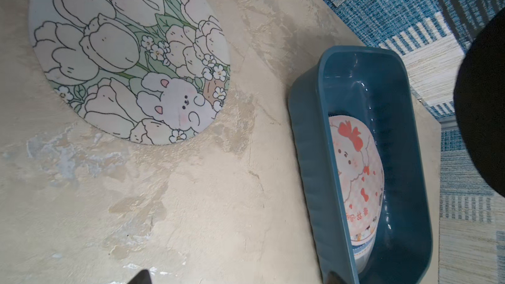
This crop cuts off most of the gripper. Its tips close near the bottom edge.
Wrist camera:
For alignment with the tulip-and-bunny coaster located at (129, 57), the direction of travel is left.
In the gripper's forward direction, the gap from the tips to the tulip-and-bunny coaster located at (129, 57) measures 14.9 cm.
